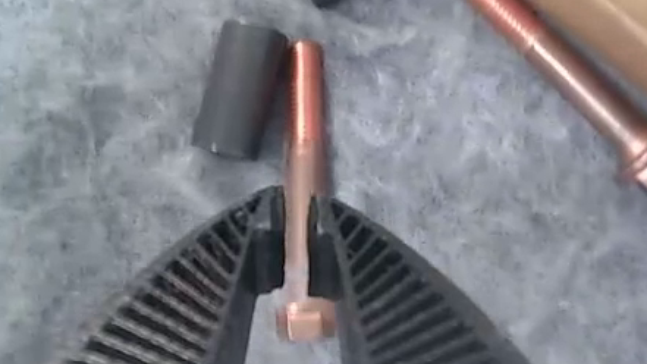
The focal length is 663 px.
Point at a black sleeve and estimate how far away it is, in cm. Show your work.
Location: (240, 88)
Opposite edges: (224, 157), (261, 26)
Size in the image = √((261 - 224)² + (157 - 26)²) = 136 px
Real size ≈ 3.7 cm
Depth = focal length · real size / size in the image = 663 · 3.7 / 136 = 18.0 cm
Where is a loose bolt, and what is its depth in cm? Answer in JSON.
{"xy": [568, 77], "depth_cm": 16.6}
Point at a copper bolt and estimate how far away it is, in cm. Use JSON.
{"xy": [304, 119], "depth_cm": 17.8}
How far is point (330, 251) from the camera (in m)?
0.116
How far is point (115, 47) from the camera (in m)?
0.196
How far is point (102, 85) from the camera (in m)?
0.195
